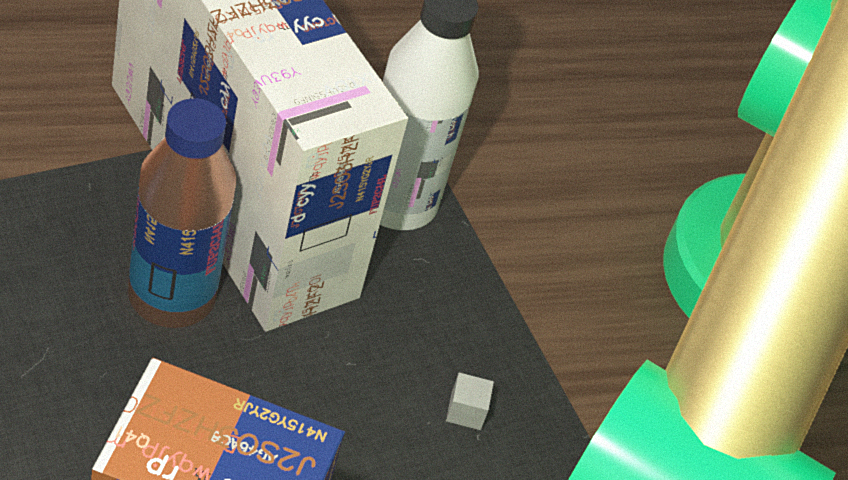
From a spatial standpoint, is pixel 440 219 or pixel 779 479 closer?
pixel 779 479

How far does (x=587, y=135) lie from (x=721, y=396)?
1.224 ft

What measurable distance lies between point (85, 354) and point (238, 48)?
0.19m

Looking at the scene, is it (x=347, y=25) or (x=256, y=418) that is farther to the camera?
(x=347, y=25)

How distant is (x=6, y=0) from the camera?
117.8 cm

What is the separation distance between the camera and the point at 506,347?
1079 millimetres

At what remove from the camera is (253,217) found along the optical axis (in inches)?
40.00

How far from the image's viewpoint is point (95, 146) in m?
1.12

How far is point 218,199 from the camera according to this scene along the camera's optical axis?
97.0 centimetres

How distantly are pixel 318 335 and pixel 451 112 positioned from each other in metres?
0.15

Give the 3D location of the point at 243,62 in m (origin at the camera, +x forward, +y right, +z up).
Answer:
(0.964, -0.094, 0.093)

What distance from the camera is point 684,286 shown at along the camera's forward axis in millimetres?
1109

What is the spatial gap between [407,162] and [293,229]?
11.3 centimetres

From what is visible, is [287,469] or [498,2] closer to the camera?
[287,469]

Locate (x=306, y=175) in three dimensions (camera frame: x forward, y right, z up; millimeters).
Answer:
(952, -60, 33)

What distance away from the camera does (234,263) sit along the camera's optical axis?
1.06 m

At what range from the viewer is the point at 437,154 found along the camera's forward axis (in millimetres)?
1070
